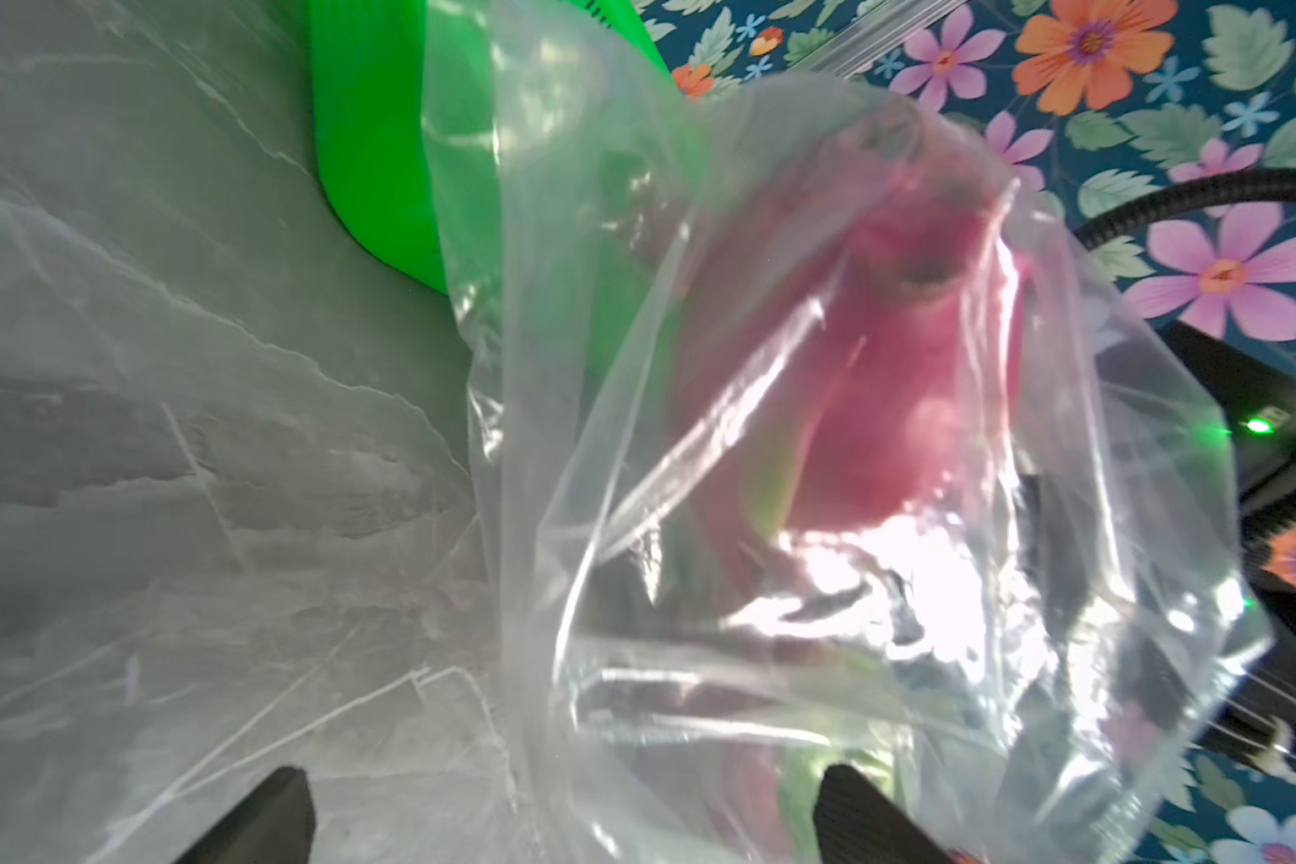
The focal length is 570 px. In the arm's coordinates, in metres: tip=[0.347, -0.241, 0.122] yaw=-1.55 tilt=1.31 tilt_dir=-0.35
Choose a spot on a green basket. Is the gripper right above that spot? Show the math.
Green basket: at (374, 209)
Where the gripper would land: (242, 840)
Error right in the picture ~ -0.035 m (measured parallel to the ground, though from here the point appears right of the landing spot)
Error up in the picture ~ 0.200 m
Picture right, in the arm's axes = (cos(yaw), sin(yaw)) = (cos(-1.55), sin(-1.55)) = (0.021, -1.000)
Picture up, in the arm's axes = (-sin(yaw), cos(yaw)) = (1.000, 0.021)
Move = error right * picture right + error up * picture up = -0.035 * (0.021, -1.000) + 0.200 * (1.000, 0.021) = (0.199, 0.039) m
Target = tip + move = (0.347, -0.241) + (0.199, 0.039) = (0.546, -0.202) m
Distance to move = sqrt(0.199**2 + 0.039**2) = 0.203 m
Lined up (within 0.02 m)? 0.203 >= 0.02, so no
